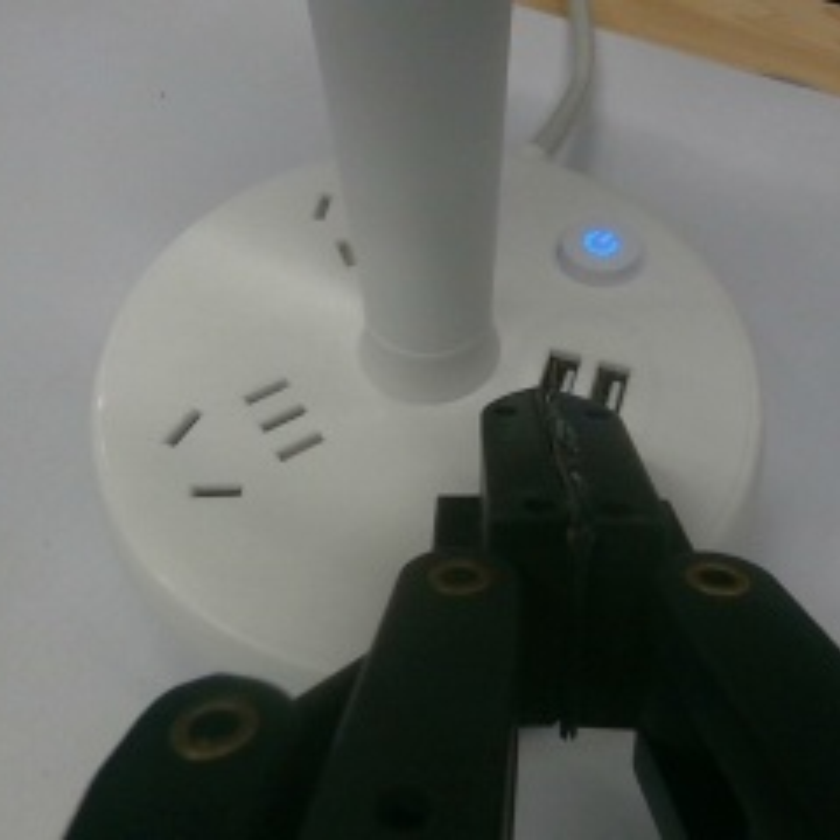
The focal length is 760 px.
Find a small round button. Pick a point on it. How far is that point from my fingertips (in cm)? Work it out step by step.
Where the fingertips would meet: pixel (528, 463), depth ≈ 11.2 cm
Small round button: pixel (600, 253), depth ≈ 14.5 cm
Ahead = object depth − fingertip depth = 14.5 − 11.2 = 3.3 cm
Right of the fingertips ≈ 1.6 cm
Down from the fingertips ≈ -3.8 cm
Total distance = √(ahead² + right² + down²) = √(3.3² + 1.6² + (-3.8)²) = 5.3 cm
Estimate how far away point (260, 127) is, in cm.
21.7
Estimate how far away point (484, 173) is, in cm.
9.8
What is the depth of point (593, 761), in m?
0.111
